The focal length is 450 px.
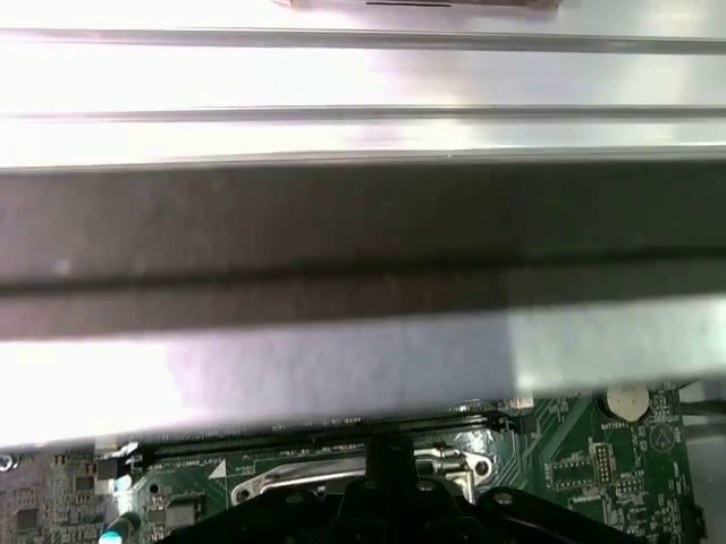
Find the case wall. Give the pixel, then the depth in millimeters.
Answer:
[364,217], 32 millimeters

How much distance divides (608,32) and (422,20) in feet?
0.336

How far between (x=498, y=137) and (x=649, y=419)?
148mm

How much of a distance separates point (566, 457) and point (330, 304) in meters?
0.196

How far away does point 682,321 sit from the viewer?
37mm

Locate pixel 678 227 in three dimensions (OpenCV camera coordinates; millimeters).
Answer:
(26, -4, 36)

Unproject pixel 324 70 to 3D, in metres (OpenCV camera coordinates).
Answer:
(-0.018, -0.101, 0.217)

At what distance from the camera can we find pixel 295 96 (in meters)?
0.213

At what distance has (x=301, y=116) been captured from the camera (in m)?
0.212

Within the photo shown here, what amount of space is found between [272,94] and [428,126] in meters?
0.076

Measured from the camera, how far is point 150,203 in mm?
30

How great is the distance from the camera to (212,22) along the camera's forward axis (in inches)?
8.32

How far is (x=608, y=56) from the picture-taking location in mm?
238

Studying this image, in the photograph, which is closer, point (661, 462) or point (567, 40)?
point (661, 462)

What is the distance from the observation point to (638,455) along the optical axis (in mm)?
195

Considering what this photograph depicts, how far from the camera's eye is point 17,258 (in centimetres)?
2.9

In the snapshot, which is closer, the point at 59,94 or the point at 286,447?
the point at 286,447

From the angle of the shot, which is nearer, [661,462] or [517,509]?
[517,509]
